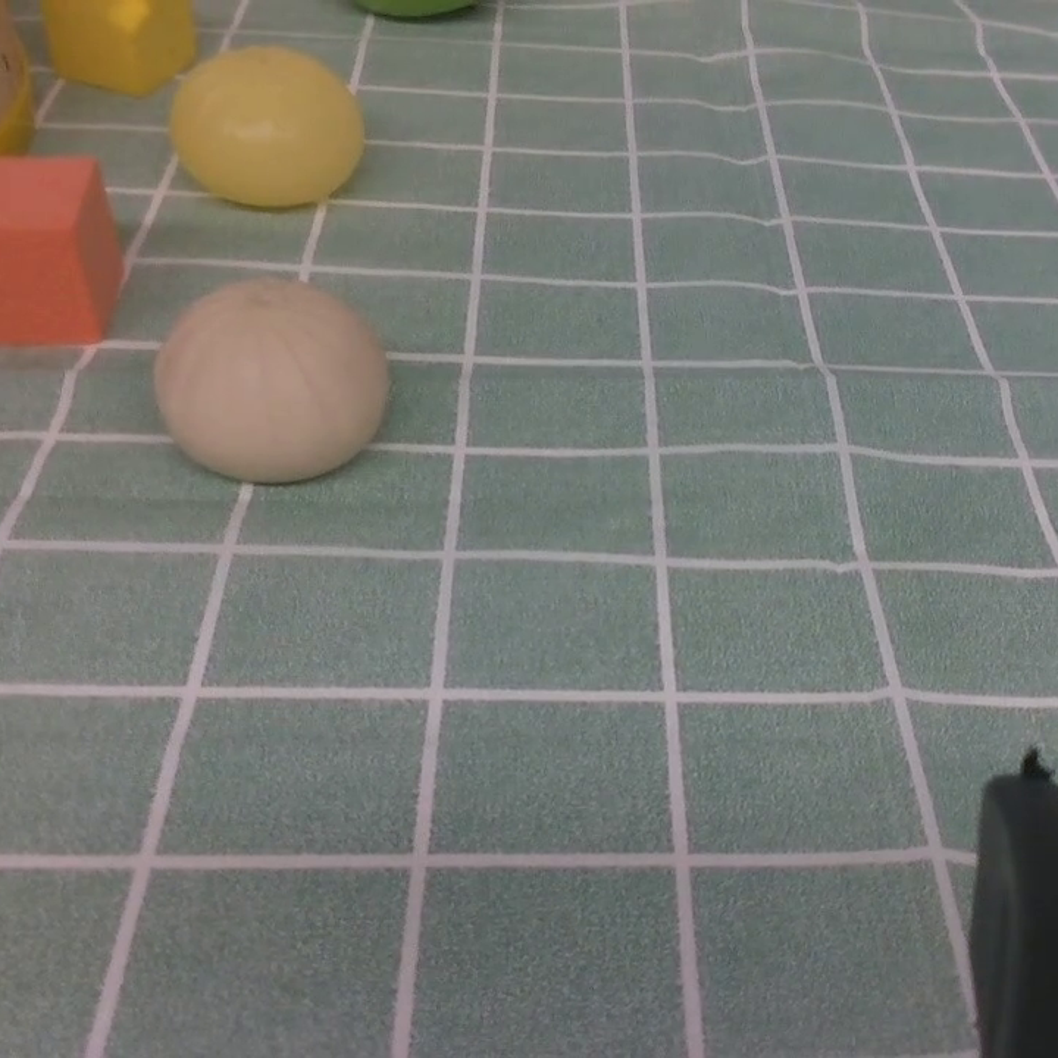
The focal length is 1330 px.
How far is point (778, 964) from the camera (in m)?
0.231
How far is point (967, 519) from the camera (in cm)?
32.1
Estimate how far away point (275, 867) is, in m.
0.241
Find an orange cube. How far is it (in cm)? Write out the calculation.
Pixel: (24, 237)
Opposite edges: (24, 156), (24, 346)
Size in the image = 346 - 156 = 190 px
Actual size ~ 4.9 cm
Depth = focal length * actual size / size in the image = 1330 * 4.9 / 190 = 34.3 cm
